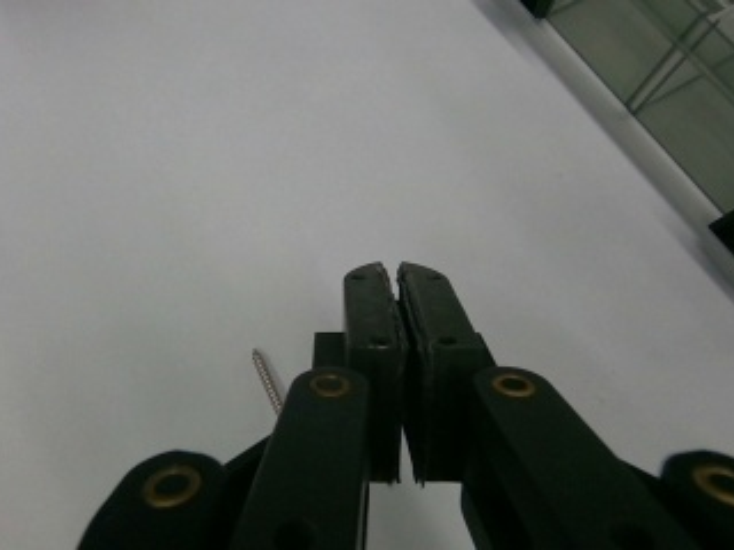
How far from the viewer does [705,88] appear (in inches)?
5.60

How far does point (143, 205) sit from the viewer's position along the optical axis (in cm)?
15.9

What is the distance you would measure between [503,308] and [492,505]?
9.1cm

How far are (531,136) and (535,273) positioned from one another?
4.9cm

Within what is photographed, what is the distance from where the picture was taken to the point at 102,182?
16.1 centimetres

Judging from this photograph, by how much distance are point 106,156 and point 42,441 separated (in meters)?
0.091

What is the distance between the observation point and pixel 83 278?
5.94 inches

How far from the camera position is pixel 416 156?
0.167 m

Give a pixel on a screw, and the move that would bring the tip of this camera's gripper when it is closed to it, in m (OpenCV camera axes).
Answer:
(267, 381), offset (-0.033, 0.024, 0.030)

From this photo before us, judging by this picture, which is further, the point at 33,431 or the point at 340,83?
the point at 340,83

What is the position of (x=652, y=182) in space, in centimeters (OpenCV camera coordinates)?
(9.4, -3.1, 16.6)

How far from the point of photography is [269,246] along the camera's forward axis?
15.6 centimetres

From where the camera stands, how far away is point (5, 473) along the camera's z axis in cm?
13.3

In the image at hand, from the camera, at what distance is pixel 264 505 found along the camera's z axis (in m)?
0.049

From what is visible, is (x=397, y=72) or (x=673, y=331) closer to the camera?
(x=673, y=331)

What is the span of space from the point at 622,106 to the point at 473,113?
0.052 m

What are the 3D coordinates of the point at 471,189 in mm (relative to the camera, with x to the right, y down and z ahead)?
(34, -28, 164)

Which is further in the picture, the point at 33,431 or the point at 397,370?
the point at 33,431
